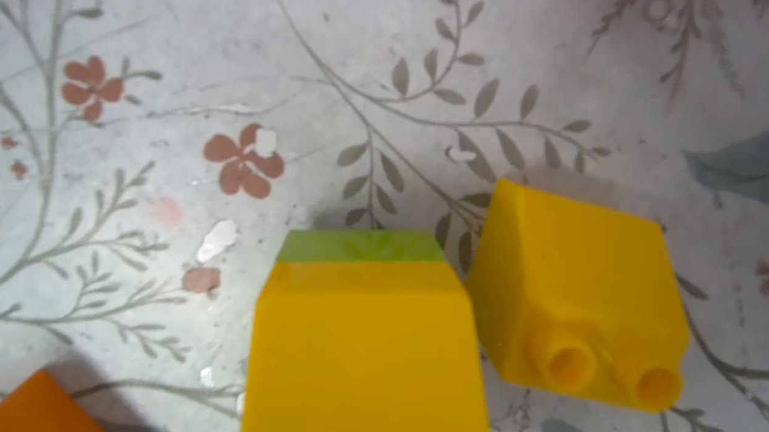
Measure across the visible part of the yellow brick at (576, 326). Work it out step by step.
Real size: about 3.7 cm
Opposite edges: (558, 392), (609, 209)
Apparent size = sqrt((609 - 558)^2 + (392 - 209)^2) = 190 px
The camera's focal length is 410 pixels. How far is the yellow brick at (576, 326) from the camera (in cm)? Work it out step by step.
Distance from the camera = focal length * real size / apparent size = 410 * 3.7 / 190 = 8.0 cm
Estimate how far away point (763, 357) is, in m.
0.107
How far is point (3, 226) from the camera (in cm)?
9.6
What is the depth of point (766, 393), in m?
0.109
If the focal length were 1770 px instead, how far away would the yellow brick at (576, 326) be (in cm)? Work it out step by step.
Distance from the camera = focal length * real size / apparent size = 1770 * 3.7 / 190 = 34.5 cm
